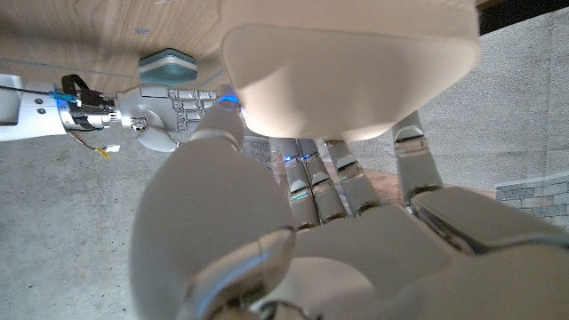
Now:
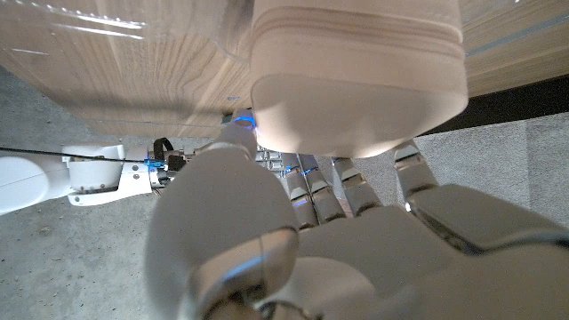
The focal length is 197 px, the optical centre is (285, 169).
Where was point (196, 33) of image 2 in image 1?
out of view
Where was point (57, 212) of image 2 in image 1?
out of view
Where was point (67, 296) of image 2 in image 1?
out of view
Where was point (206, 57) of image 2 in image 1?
out of view
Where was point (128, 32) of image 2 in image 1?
out of view
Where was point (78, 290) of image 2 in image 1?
out of view
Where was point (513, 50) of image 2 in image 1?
out of view
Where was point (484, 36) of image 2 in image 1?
out of view
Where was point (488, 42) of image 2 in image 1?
out of view
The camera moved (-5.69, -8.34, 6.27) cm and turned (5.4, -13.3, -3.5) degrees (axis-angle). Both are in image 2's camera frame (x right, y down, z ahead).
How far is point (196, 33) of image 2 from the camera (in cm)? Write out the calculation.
In image 1: out of view, so can't triangulate
Depth by eye ≈ 17.7 cm
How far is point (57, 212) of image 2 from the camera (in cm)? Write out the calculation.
In image 1: out of view, so can't triangulate
Depth by eye ≈ 56.9 cm
